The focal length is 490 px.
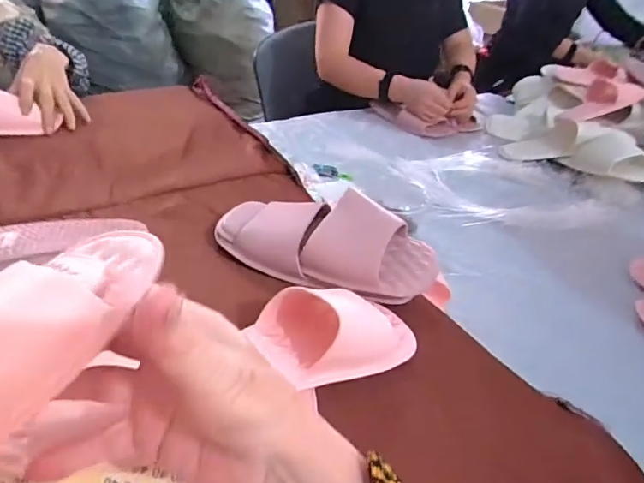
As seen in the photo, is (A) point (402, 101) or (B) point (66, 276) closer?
(B) point (66, 276)

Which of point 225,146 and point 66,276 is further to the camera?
point 225,146

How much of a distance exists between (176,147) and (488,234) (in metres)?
0.53

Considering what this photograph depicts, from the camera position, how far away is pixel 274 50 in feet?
4.92

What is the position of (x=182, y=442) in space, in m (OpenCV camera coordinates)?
(-0.068, 0.098, 0.241)

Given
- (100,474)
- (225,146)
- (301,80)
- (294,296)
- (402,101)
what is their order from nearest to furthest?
(100,474) < (294,296) < (225,146) < (402,101) < (301,80)

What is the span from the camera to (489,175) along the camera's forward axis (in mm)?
999

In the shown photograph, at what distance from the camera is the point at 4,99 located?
73.7cm

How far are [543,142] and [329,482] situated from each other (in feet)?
3.71

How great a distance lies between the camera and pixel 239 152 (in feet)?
2.49

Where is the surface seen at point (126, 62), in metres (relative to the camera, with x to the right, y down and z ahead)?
(-0.984, -0.902, 2.476)

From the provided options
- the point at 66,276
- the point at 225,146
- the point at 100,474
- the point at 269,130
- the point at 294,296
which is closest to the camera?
the point at 66,276

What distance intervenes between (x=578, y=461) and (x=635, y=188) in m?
0.81

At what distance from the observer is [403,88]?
47.60 inches

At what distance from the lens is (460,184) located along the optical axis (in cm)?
94.5

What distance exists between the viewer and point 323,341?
37.5 cm

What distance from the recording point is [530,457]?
0.37 m

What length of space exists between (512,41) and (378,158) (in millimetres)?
1326

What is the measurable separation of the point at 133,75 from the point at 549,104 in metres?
2.08

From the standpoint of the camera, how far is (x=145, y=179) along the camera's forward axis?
2.212 ft

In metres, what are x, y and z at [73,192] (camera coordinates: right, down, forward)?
(-0.321, -0.064, 0.636)

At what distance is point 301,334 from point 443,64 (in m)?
1.35

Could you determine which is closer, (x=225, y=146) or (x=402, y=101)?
(x=225, y=146)
